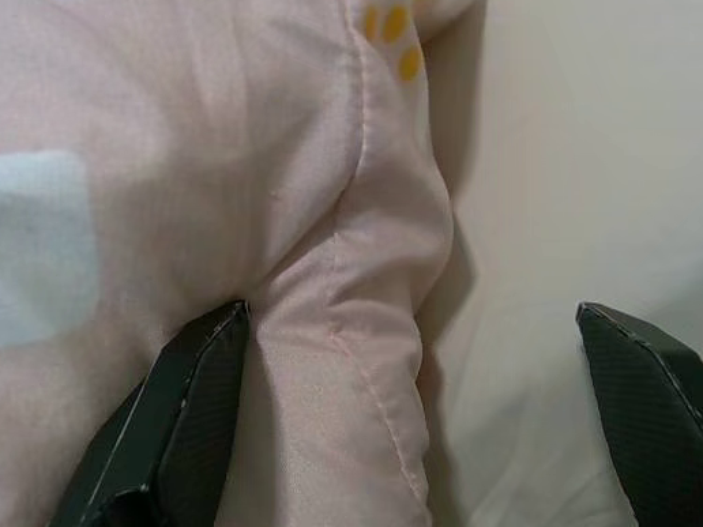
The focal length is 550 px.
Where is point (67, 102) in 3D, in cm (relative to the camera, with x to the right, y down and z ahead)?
(-4.5, -2.6, 8.7)

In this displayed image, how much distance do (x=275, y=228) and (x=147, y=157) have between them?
0.105 feet

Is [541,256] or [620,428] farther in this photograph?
[541,256]

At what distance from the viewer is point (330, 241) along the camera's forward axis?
11.6 centimetres

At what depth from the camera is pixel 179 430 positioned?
7.5cm

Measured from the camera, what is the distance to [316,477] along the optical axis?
101 mm

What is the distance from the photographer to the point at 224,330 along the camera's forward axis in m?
0.098

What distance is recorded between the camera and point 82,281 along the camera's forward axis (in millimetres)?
82

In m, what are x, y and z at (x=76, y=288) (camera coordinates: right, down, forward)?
(-0.041, 0.004, 0.082)

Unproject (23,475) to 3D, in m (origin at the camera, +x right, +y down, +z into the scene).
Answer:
(-0.044, 0.028, 0.074)

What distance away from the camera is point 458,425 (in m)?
0.160

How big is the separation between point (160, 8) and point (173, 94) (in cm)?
1.9

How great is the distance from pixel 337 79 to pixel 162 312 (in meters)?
0.056

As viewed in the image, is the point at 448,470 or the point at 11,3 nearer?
the point at 11,3

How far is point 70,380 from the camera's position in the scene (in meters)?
0.080

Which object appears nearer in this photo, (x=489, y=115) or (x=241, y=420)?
(x=241, y=420)

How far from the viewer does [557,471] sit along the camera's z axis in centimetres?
14.2

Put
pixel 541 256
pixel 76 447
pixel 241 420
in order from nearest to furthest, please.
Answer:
pixel 76 447 < pixel 241 420 < pixel 541 256

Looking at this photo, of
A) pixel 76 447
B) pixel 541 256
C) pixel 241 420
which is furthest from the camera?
pixel 541 256

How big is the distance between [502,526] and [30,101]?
0.154 metres

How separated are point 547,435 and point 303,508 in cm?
7.5

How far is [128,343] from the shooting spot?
0.088 meters
